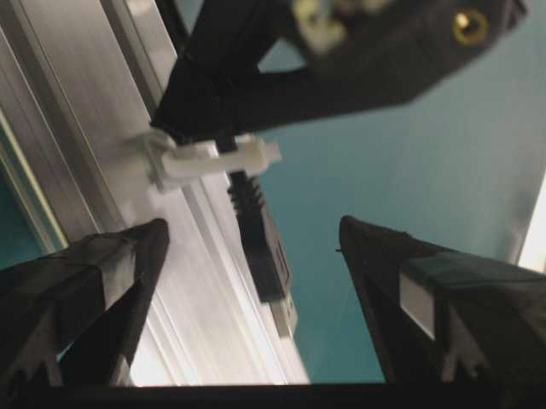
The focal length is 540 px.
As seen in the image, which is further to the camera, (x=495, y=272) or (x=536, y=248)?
(x=536, y=248)

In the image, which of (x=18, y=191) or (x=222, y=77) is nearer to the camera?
(x=222, y=77)

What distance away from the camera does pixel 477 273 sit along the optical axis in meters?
0.100

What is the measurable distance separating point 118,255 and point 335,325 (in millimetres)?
152

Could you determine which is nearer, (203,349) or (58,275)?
(58,275)

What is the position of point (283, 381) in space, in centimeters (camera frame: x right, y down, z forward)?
(0.8, 6.8, 20.5)

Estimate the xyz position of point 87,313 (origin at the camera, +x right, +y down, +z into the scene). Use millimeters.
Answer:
(-34, 22, 107)

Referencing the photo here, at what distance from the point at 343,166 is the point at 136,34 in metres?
0.123

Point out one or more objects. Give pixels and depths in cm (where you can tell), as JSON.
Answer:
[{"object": "plug", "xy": [266, 260], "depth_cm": 14.5}, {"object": "ring", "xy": [213, 158]}]

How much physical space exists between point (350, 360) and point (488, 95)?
7.35 inches

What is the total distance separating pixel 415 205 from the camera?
28.9cm

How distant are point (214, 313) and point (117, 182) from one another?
0.056 metres

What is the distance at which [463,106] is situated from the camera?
1.039 feet

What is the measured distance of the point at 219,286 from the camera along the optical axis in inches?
7.32

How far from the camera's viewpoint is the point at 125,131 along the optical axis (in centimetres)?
16.5

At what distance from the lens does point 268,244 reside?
0.472 feet

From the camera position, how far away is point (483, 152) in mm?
329

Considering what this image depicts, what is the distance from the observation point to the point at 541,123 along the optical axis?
1.231 feet
